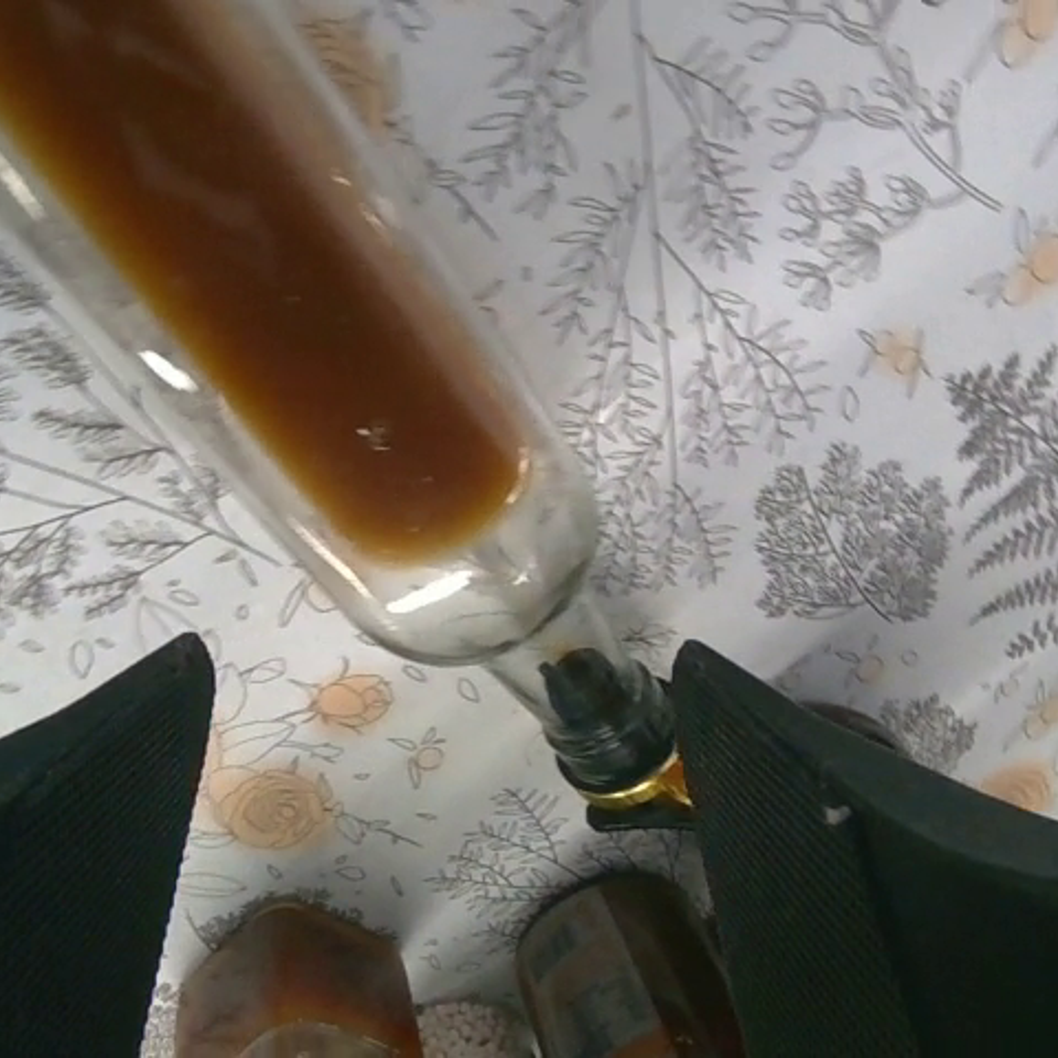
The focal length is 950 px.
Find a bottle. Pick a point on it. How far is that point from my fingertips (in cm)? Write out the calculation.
Where the fingertips would meet: pixel (444, 658), depth ≈ 14.9 cm
Bottle: pixel (294, 992), depth ≈ 24.0 cm
Forward = object depth - fingertip depth = 24.0 - 14.9 = 9.1 cm
Right of the fingertips ≈ -4.0 cm
Down from the fingertips ≈ 9.7 cm
Total distance = √(forward² + right² + down²) = √(9.1² + (-4.0)² + 9.7²) = 13.9 cm
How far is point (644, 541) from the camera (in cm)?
24.6
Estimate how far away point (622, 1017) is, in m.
0.250
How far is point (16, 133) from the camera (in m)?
0.173
